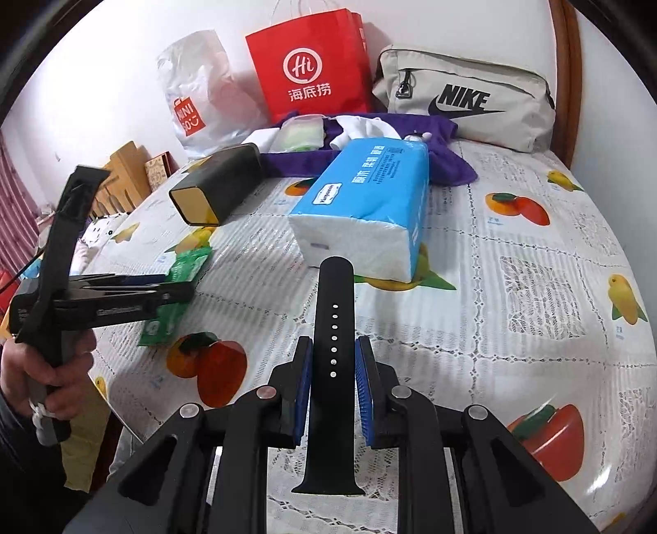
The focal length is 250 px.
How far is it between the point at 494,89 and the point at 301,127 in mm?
351

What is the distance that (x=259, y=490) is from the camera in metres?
0.041

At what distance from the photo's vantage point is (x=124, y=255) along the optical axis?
0.314 meters

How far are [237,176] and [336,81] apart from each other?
31.0cm

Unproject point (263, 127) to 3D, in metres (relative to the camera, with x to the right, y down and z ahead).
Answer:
(-0.170, -0.366, 0.515)

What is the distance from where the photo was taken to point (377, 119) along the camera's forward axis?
318 mm

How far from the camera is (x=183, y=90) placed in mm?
369

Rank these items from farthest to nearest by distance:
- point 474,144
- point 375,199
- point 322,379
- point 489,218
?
1. point 474,144
2. point 489,218
3. point 375,199
4. point 322,379

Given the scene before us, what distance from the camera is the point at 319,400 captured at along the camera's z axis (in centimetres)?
10.0

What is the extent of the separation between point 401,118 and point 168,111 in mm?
797

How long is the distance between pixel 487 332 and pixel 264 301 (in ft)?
0.553

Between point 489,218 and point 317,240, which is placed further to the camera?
point 489,218

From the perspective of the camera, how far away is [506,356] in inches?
5.16

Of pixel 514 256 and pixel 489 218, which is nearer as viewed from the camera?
pixel 514 256

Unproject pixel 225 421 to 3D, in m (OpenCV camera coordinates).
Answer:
(-0.035, 0.046, 0.067)

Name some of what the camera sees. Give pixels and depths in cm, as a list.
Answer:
- fruit-print tablecloth (513, 255): 18.3 cm

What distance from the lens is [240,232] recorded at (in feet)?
0.893

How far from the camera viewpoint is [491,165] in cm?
29.0
